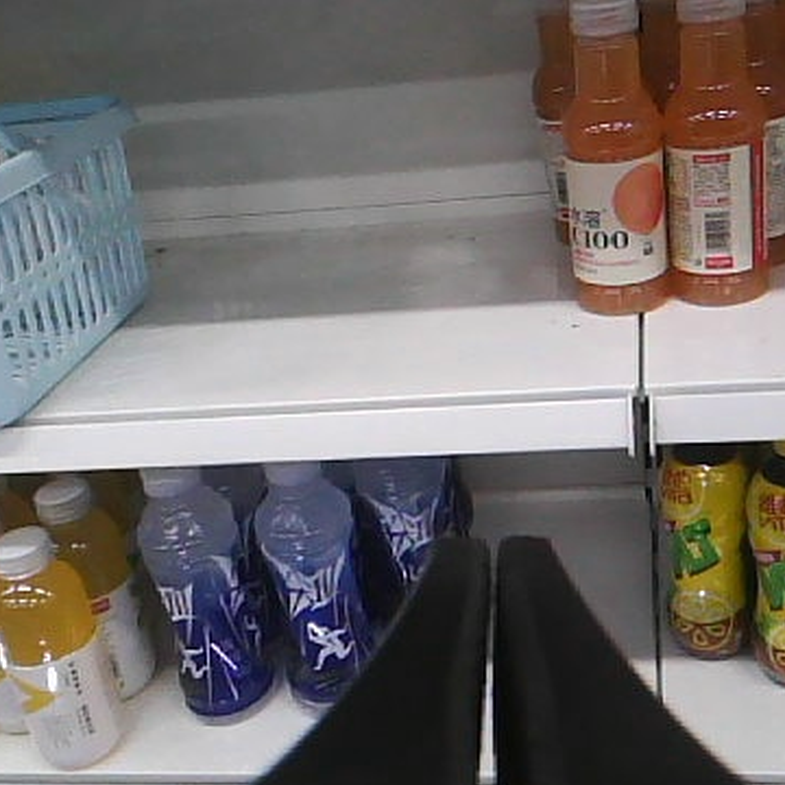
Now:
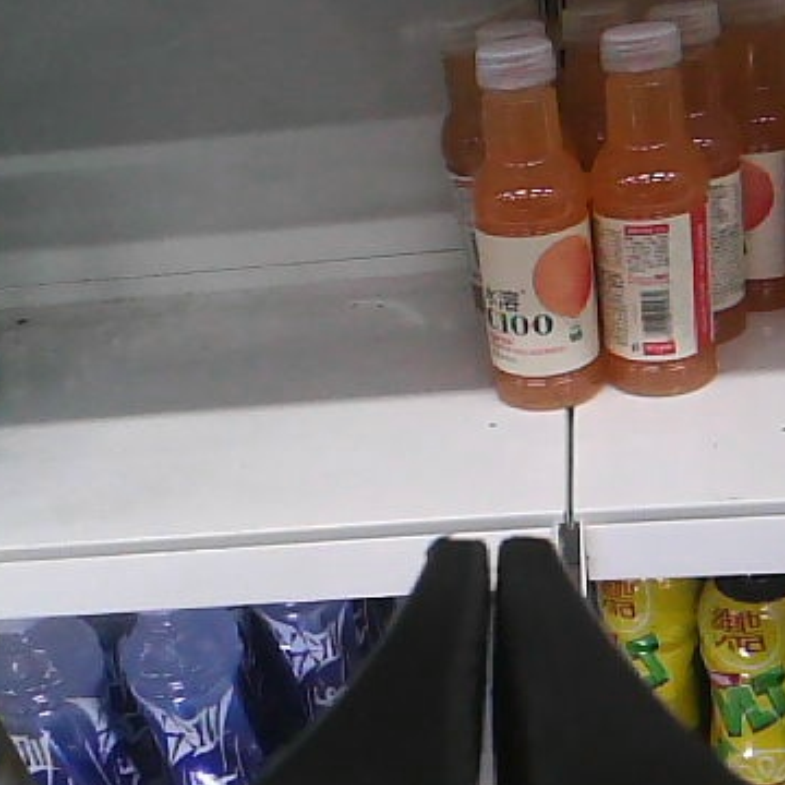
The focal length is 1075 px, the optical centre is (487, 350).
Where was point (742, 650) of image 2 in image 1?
[784, 530]
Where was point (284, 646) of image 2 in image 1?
[386, 527]
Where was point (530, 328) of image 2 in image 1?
[609, 243]
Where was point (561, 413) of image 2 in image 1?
[633, 318]
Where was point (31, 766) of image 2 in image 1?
[174, 615]
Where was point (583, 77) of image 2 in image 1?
[659, 33]
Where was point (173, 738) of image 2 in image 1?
[294, 593]
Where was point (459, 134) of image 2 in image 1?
[548, 84]
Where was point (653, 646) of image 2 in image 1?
[706, 530]
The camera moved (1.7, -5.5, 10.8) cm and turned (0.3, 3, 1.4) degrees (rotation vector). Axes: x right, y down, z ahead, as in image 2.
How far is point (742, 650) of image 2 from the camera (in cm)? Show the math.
Same point in image 1: (784, 530)
Lens distortion: small
With the camera's turn undone = (784, 530) rotated by (-0.3, -3, -1.4) degrees = (729, 527)
Parallax in y = 527 - 650 = -123 px
Pixels from centre = 527 - 350 = 177 px
Depth = (focal length · move down - pixels from centre · move ahead) / parallax = (1075 · (-5.5) - 177 · 10.8) / (-123) = (-5912.5 - 1911.6) / (-123) = -7824.1 / (-123) = 63.6 cm
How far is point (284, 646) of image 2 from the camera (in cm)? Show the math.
Same point in image 1: (386, 527)
Lens distortion: small
With the camera's turn undone = (386, 527) rotated by (-0.3, -3, -1.4) degrees = (333, 537)
Parallax in y = 537 - 646 = -109 px
Pixels from centre = 537 - 350 = 187 px
Depth = (focal length · move down - pixels from centre · move ahead) / parallax = (1075 · (-5.5) - 187 · 10.8) / (-109) = (-5912.5 - 2019.6) / (-109) = -7932.1 / (-109) = 72.8 cm
